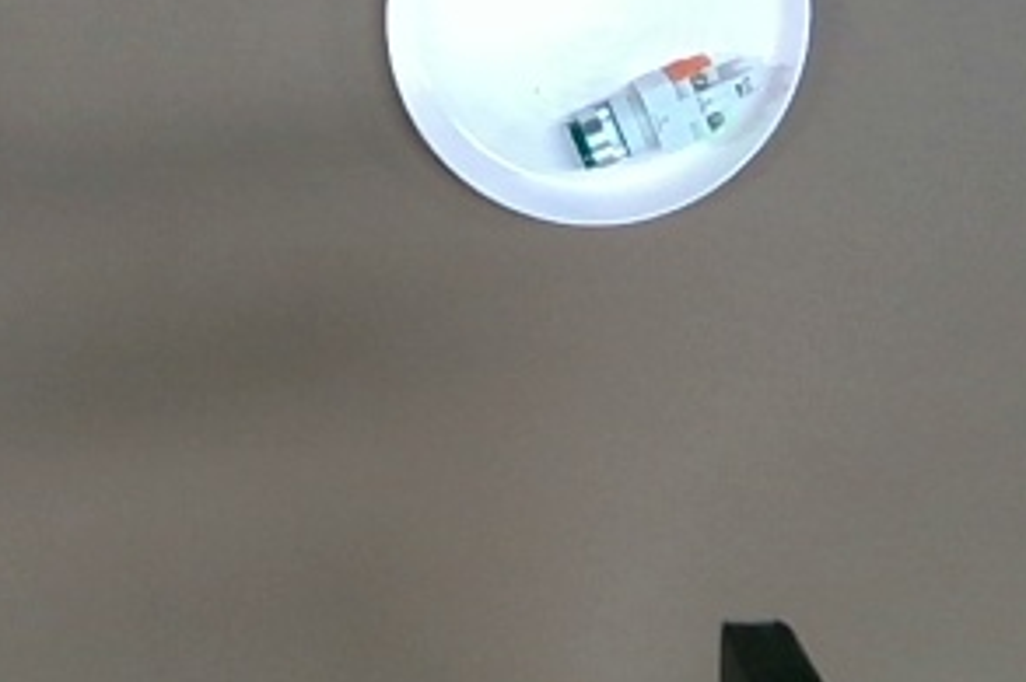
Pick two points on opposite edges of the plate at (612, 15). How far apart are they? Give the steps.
True size ≈ 18.6 cm
Edges: (386, 15), (810, 15)
Size in the image = 810 − 386 = 424 px
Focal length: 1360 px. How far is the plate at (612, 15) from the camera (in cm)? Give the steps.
Distance from the camera = focal length × true size ÷ size in the image = 1360 × 18.6 ÷ 424 = 59.7 cm
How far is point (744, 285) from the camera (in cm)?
63.2
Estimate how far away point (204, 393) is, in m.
0.656
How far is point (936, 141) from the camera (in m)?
0.615
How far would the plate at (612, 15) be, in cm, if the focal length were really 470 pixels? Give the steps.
Distance from the camera = focal length × true size ÷ size in the image = 470 × 18.6 ÷ 424 = 20.6 cm
